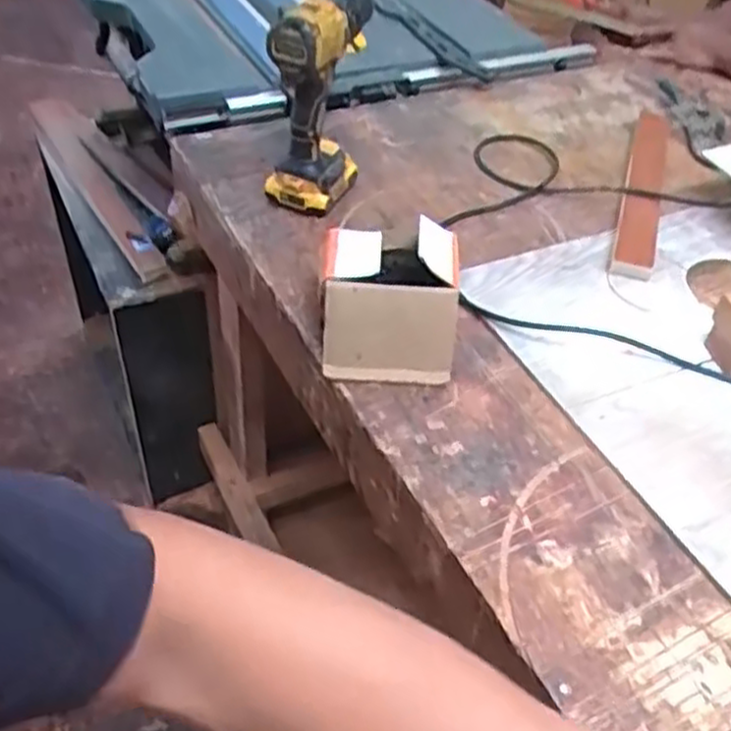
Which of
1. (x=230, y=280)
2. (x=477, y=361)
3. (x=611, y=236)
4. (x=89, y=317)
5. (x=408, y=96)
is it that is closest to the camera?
(x=477, y=361)

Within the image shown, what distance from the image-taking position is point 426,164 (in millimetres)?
1033

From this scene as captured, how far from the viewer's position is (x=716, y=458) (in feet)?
2.29

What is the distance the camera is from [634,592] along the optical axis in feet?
1.97

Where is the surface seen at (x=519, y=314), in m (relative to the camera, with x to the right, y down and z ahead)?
(0.164, -0.054, 0.831)

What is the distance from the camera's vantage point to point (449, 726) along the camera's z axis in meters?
0.31

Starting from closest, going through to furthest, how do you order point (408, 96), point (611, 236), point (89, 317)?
point (611, 236), point (408, 96), point (89, 317)

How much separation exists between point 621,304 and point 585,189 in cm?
22.0

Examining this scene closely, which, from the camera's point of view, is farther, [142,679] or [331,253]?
[331,253]

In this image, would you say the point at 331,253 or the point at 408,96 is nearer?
the point at 331,253

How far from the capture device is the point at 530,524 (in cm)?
64.2

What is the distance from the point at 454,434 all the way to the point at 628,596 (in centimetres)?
19.7

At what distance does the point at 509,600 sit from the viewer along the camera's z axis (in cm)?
58.4

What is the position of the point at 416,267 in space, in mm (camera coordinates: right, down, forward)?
(47, -91, 731)

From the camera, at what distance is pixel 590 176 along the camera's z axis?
1.04 meters

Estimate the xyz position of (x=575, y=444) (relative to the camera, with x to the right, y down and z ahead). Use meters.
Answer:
(0.190, 0.071, 0.704)

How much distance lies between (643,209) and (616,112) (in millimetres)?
321

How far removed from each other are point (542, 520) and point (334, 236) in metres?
0.34

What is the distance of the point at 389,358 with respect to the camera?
75.4cm

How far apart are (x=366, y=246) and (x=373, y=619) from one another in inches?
19.30

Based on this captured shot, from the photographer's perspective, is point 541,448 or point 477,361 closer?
point 541,448

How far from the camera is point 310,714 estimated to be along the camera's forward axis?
0.31 metres

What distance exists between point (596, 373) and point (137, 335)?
33.39 inches
